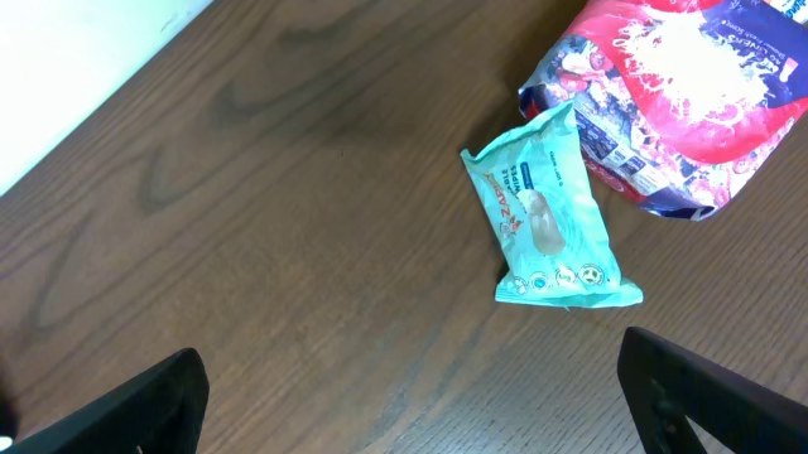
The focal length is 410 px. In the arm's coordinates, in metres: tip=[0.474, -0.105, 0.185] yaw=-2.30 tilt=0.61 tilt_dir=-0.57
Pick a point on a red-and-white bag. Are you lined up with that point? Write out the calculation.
Red-and-white bag: pixel (682, 101)
Going straight down, the gripper lands at: (431, 322)
Gap right in the picture ~ 0.142 m
Gap up in the picture ~ 0.124 m
Picture right, in the arm's axes = (cos(yaw), sin(yaw)) = (cos(-2.30), sin(-2.30)) = (-0.666, -0.746)
Picture up, in the arm's axes = (-sin(yaw), cos(yaw)) = (0.746, -0.666)
Move = gap right * picture right + gap up * picture up = 0.142 * (-0.666, -0.746) + 0.124 * (0.746, -0.666) = (-0.002, -0.189) m
Goal = tip + move = (0.474, -0.105) + (-0.002, -0.189) = (0.472, -0.294) m
Distance to move = sqrt((-0.002)**2 + (-0.189)**2) = 0.189 m
Lined up (within 0.02 m)? 0.189 >= 0.02, so no
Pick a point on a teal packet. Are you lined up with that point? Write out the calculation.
Teal packet: pixel (549, 215)
Going straight down, the gripper lands at: (431, 322)
Gap right in the picture ~ 0.072 m
Gap up in the picture ~ 0.066 m
Picture right, in the arm's axes = (cos(yaw), sin(yaw)) = (cos(-2.30), sin(-2.30)) = (-0.666, -0.746)
Picture up, in the arm's axes = (-sin(yaw), cos(yaw)) = (0.746, -0.666)
Move = gap right * picture right + gap up * picture up = 0.072 * (-0.666, -0.746) + 0.066 * (0.746, -0.666) = (0.001, -0.098) m
Goal = tip + move = (0.474, -0.105) + (0.001, -0.098) = (0.475, -0.203) m
Distance to move = sqrt(0.001**2 + (-0.098)**2) = 0.098 m
Lined up (within 0.02 m)? 0.098 >= 0.02, so no
